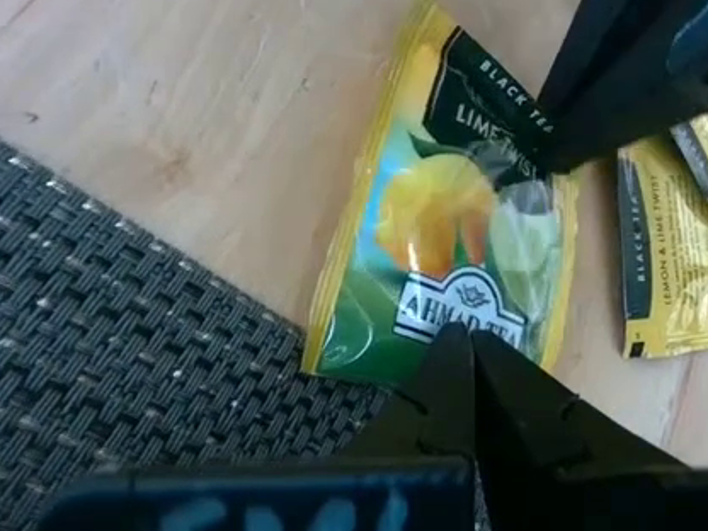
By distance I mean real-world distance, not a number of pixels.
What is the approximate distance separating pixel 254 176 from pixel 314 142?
0.040 feet

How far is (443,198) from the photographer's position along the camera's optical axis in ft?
0.338

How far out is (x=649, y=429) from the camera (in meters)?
0.131

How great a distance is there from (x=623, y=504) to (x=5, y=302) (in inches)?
2.98

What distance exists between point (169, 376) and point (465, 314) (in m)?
0.052

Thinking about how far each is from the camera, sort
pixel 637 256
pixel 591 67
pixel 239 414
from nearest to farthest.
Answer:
pixel 239 414
pixel 591 67
pixel 637 256

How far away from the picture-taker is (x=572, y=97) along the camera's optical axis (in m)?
0.114

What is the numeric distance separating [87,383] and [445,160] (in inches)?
2.71

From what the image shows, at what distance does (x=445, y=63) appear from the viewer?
10.6 centimetres

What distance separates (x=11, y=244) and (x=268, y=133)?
0.126ft

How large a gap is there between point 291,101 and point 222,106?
0.012 meters

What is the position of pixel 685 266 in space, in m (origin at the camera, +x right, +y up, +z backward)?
(0.088, 0.000, -0.136)

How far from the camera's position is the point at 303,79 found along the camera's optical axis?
95mm

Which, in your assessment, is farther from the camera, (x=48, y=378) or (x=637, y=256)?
(x=637, y=256)

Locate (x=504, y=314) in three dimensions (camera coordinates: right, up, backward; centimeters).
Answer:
(3.0, -1.0, -10.8)

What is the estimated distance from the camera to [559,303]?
0.117 metres

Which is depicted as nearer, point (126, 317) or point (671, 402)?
point (126, 317)

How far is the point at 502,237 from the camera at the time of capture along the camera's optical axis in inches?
4.31

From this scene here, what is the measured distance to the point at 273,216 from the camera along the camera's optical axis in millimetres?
91

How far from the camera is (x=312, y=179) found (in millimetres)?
94

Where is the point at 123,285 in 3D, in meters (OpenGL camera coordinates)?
(-0.032, -0.003, -0.083)

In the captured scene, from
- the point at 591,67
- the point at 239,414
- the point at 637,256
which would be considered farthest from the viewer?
the point at 637,256
